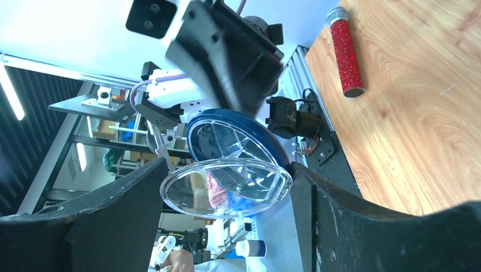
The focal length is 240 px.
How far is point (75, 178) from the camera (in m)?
4.193
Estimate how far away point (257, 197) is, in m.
0.142
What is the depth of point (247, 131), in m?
0.127
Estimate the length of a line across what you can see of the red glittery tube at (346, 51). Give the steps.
Physical size ≈ 3.9 cm
Edge pixels: (335, 54), (354, 50)
Size in the image = sqrt((354 - 335)^2 + (54 - 50)^2) = 19 px
